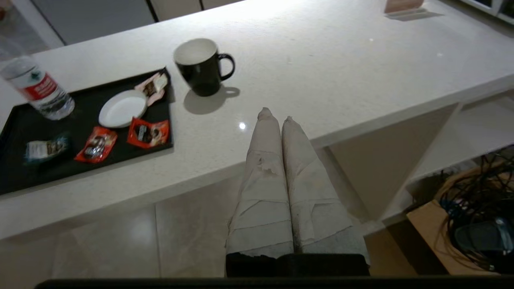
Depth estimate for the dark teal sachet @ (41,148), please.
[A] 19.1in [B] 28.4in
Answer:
A
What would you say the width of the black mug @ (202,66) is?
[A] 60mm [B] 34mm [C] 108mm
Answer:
C
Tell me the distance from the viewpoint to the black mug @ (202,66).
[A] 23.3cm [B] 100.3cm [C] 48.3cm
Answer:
C
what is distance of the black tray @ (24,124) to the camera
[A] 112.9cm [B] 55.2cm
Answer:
B
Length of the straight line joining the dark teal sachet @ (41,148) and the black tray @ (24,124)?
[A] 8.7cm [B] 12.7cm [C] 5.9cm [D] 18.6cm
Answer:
B
